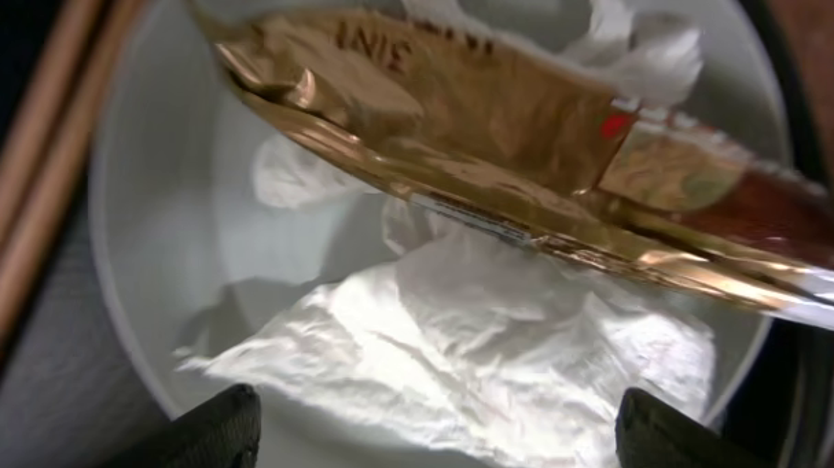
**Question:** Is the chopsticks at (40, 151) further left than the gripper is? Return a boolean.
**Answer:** true

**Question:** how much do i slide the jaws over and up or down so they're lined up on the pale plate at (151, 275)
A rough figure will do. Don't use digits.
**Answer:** left: nine centimetres; up: one centimetre

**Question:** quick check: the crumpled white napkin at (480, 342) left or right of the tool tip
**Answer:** right

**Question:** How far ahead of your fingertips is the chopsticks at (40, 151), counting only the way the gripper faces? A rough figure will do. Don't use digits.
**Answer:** seven centimetres

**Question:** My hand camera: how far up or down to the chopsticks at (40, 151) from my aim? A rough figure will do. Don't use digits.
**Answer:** up: four centimetres

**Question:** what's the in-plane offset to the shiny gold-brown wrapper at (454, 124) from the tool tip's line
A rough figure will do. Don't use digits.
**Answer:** right: zero centimetres; up: five centimetres

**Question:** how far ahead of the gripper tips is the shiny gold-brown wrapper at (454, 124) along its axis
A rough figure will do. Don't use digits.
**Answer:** three centimetres

